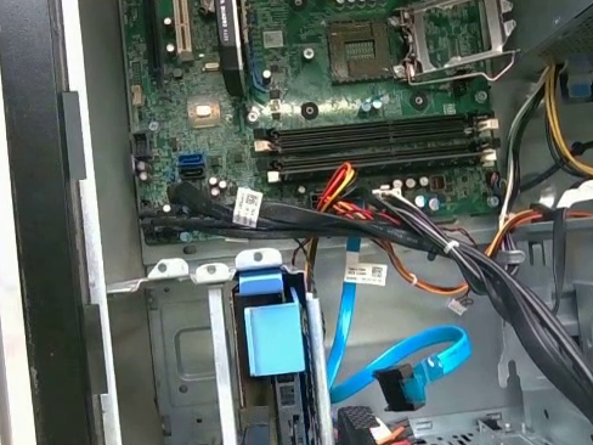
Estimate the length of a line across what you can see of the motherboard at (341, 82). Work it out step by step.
True size ≈ 24.4 cm
Edges: (128, 82), (487, 82)
Size in pixels = 487 - 128 = 359 px
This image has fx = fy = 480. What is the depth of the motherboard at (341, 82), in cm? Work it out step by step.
Distance from the camera = focal length · true size / size in pixels = 480 · 24.4 / 359 = 32.6 cm
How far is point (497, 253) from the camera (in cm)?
30.9
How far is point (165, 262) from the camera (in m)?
0.181
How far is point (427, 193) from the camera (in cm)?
32.5
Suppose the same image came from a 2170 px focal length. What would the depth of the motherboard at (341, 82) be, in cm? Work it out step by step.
Distance from the camera = focal length · true size / size in pixels = 2170 · 24.4 / 359 = 147.5 cm
